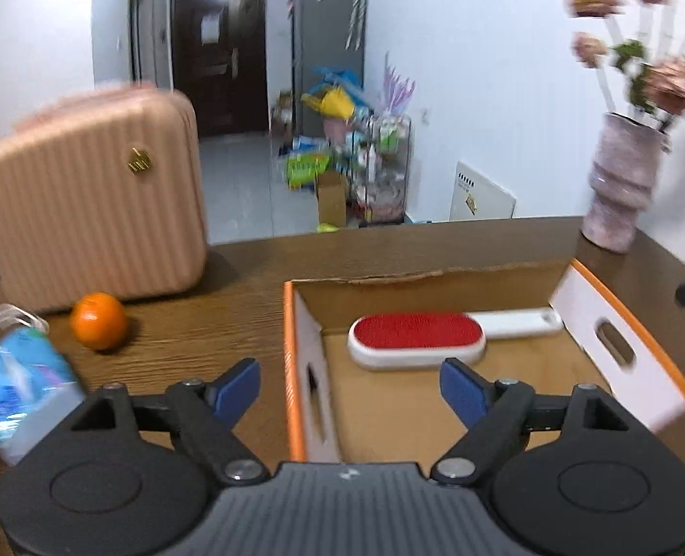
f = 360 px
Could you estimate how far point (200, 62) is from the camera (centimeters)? 355.3
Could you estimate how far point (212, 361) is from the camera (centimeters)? 33.7
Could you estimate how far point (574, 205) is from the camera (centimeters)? 87.1
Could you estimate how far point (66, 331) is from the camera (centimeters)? 35.6
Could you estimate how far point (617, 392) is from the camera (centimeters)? 27.9
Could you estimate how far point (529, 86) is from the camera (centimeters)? 94.5
